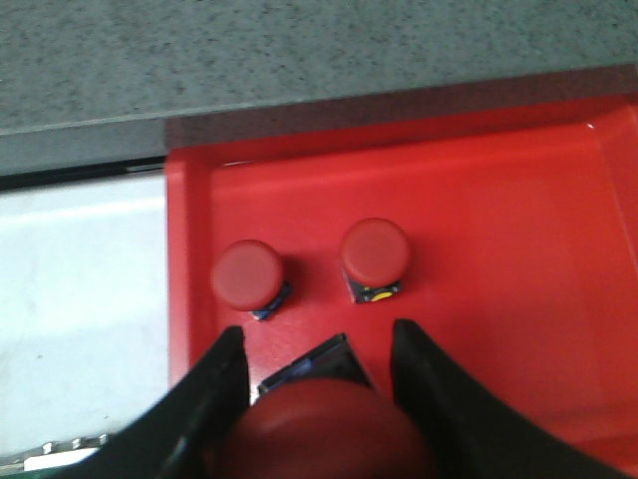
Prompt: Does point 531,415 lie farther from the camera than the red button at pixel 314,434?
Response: Yes.

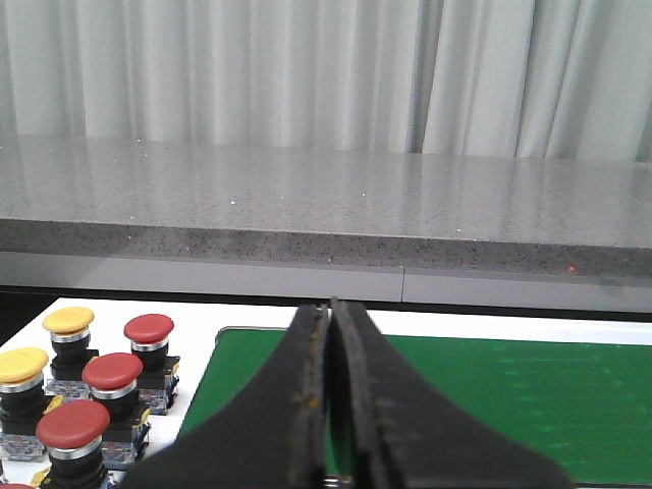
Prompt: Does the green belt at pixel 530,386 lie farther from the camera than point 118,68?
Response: No.

